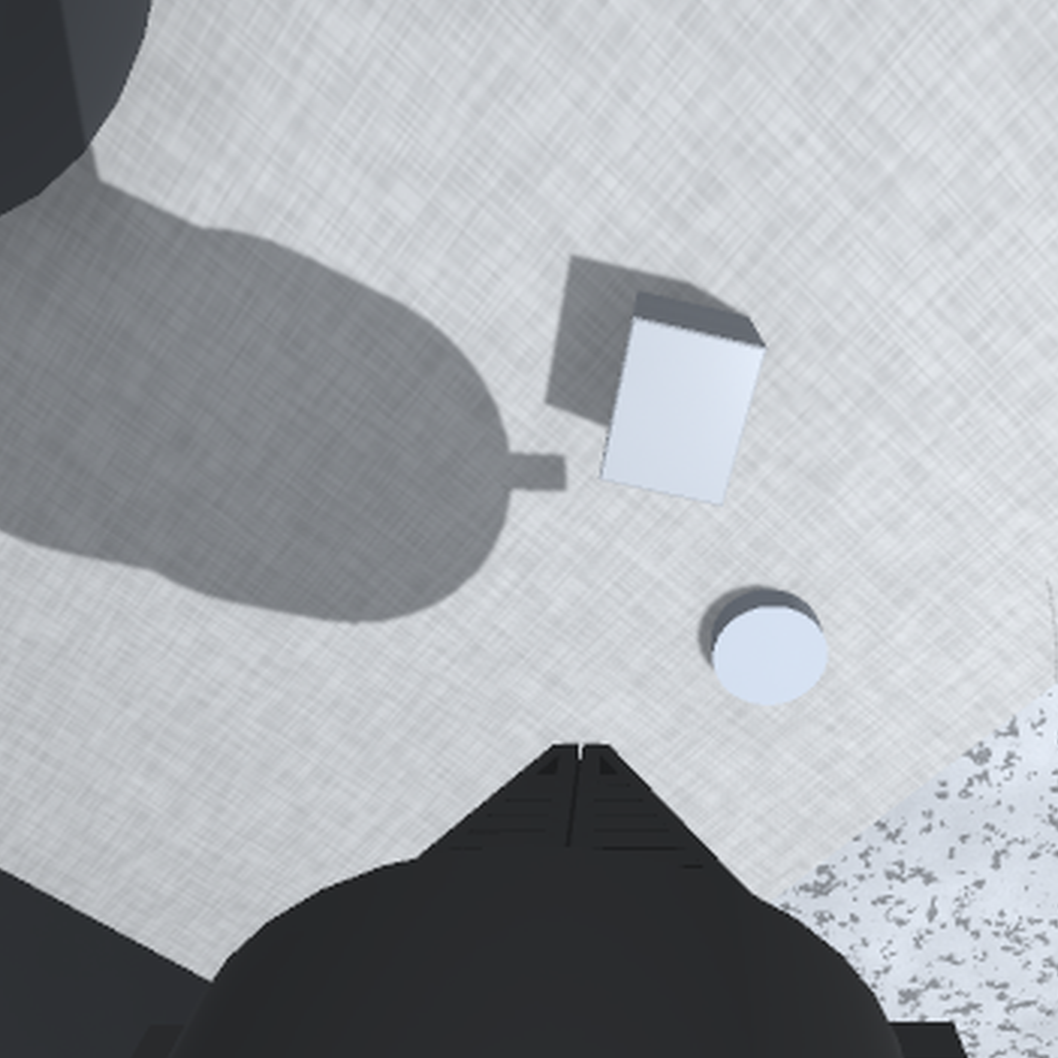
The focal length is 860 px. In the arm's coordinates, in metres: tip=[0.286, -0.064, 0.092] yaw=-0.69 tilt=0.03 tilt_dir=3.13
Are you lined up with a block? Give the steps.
Block: at (682, 399)
Going straight down, the gripper lands at: (609, 547)
Offset right in the picture ≈ 0.018 m
Offset up in the picture ≈ 0.054 m
Picture right, in the arm's axes = (cos(yaw), sin(yaw)) = (cos(-0.69), sin(-0.69)) = (0.771, -0.637)
Picture up, in the arm's axes = (-sin(yaw), cos(yaw)) = (0.637, 0.771)
Move = offset right × picture right + offset up × picture up = 0.018 × (0.771, -0.637) + 0.054 × (0.637, 0.771) = (0.048, 0.030) m
New position = tip + move = (0.286, -0.064) + (0.048, 0.030) = (0.334, -0.034) m
Length of the move = √(0.048² + 0.030²) = 0.057 m
Lined up (within 0.02 m)? 0.057 ≥ 0.02, so no
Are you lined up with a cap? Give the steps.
Cap: at (767, 646)
Going straight down, the gripper lands at: (609, 547)
Offset right in the picture ≈ 0.044 m
Offset up in the picture ≈ -0.026 m
Picture right, in the arm's axes = (cos(yaw), sin(yaw)) = (cos(-0.69), sin(-0.69)) = (0.771, -0.637)
Picture up, in the arm's axes = (-sin(yaw), cos(yaw)) = (0.637, 0.771)
Move = offset right × picture right + offset up × picture up = 0.044 × (0.771, -0.637) + (-0.026) × (0.637, 0.771) = (0.017, -0.048) m
New position = tip + move = (0.286, -0.064) + (0.017, -0.048) = (0.303, -0.112) m
Length of the move = √(0.017² + (-0.048)²) = 0.051 m
Lined up (within 0.02 m)? 0.051 ≥ 0.02, so no
